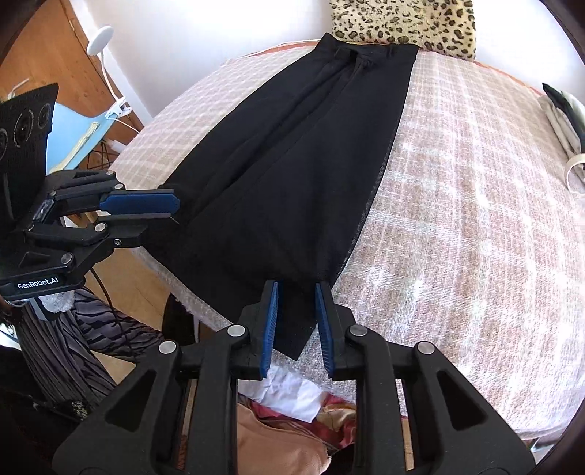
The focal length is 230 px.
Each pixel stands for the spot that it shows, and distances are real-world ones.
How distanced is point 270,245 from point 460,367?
152 mm

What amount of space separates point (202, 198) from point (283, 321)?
0.446 ft

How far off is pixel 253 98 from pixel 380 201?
24.7 cm

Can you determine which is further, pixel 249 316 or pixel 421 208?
pixel 421 208

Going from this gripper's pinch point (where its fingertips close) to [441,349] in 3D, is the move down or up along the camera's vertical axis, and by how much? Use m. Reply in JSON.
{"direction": "down", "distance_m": 0.034}

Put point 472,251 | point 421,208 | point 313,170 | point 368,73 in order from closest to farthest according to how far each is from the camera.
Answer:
point 472,251 < point 421,208 < point 313,170 < point 368,73

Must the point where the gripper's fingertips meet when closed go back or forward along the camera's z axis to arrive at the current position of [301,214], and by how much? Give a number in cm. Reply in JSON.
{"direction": "forward", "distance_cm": 3.3}

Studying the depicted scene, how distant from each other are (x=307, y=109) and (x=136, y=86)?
169.1cm

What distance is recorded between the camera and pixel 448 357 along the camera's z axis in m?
0.10

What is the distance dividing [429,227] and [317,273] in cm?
8.9

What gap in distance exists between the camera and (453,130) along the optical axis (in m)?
0.18

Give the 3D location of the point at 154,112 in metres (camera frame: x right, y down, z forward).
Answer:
(-1.059, -0.905, 1.304)

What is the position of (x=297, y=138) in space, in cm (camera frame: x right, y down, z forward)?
(0.4, -9.2, 21.0)

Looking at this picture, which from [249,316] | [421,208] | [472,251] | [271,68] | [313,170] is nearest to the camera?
[249,316]

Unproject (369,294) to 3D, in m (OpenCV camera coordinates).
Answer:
(0.048, 0.040, 0.134)

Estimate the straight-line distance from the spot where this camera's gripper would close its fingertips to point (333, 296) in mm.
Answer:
27

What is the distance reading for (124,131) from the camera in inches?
47.90

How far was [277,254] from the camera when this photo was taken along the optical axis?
0.15 metres

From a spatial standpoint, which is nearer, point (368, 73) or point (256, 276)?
point (256, 276)

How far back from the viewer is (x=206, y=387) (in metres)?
0.05

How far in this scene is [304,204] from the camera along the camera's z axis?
0.546ft

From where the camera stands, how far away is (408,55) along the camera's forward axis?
292 mm

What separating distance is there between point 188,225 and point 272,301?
126 mm

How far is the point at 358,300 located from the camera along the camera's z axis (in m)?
0.13

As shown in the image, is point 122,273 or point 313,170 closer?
point 313,170

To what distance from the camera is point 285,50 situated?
1.533ft

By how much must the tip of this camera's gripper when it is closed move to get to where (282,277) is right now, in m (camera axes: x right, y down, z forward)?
(-0.008, -0.007, 0.014)
